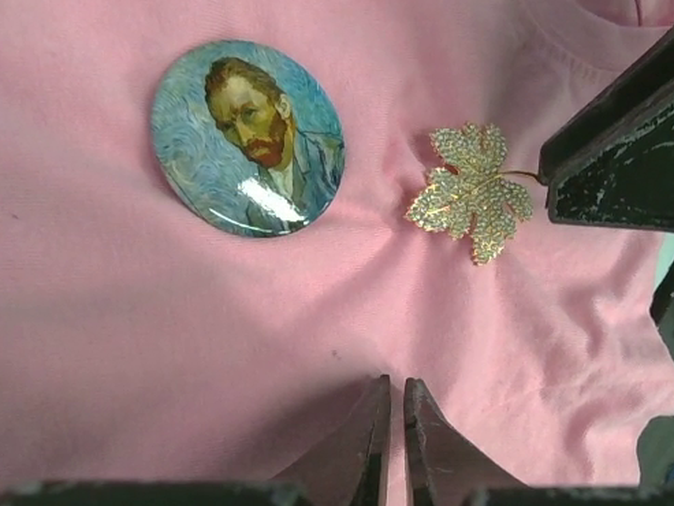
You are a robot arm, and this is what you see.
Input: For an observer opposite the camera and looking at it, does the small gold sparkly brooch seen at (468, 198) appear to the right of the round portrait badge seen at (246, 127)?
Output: no
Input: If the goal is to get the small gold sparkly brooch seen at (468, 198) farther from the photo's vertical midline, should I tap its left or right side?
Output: left
